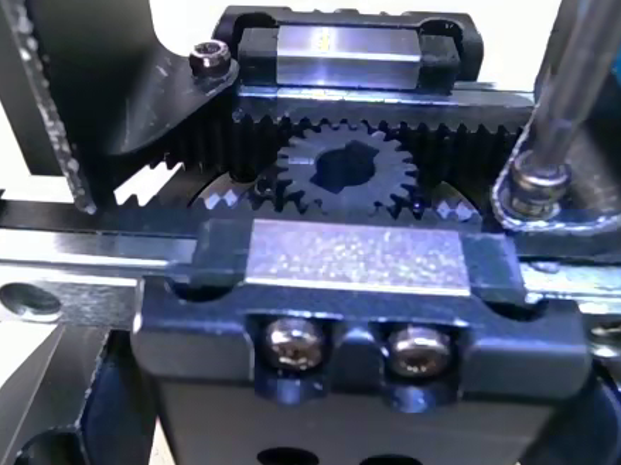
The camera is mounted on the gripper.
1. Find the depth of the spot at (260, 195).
7.0 centimeters
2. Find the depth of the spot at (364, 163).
7.4 centimeters
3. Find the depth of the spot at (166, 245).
5.9 centimeters
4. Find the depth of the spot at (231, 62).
7.8 centimeters
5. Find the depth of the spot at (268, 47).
7.6 centimeters
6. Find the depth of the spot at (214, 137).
7.7 centimeters
